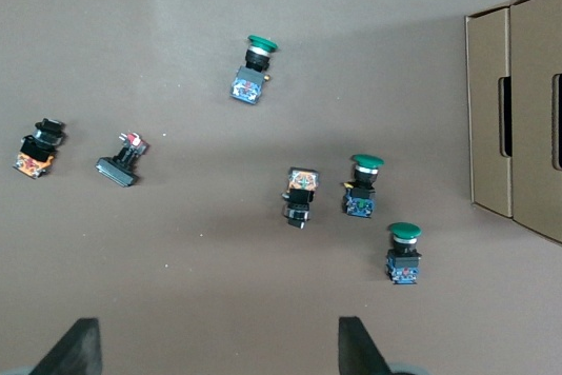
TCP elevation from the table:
39 cm.
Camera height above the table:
54 cm.
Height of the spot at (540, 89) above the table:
13 cm.
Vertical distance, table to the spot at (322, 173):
0 cm.
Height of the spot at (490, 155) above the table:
5 cm.
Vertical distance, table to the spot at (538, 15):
13 cm.
